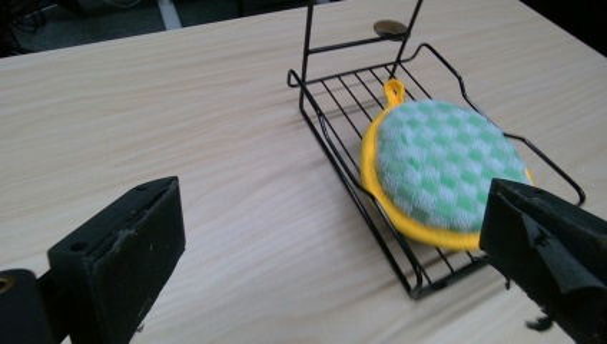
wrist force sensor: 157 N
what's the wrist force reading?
157 N
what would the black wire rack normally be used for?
It's normally used to hold or store small items, such as sponges, and let them drain.
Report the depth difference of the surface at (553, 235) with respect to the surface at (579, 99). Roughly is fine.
-0.29 m
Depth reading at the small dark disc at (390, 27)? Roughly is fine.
0.41 m
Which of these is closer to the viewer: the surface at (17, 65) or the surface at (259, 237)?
the surface at (259, 237)
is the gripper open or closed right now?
open
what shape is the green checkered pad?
It's round.
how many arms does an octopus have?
An octopus has eight arms.
